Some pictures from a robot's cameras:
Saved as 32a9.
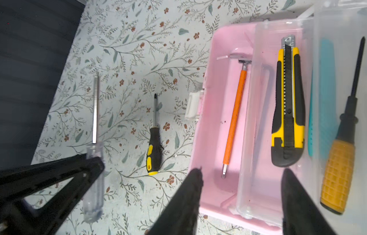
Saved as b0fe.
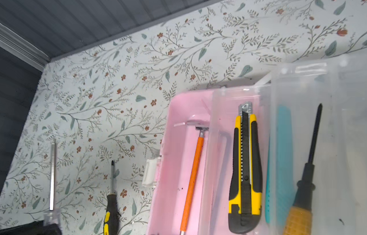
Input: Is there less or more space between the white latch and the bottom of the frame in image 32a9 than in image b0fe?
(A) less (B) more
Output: B
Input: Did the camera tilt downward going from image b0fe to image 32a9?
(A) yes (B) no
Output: A
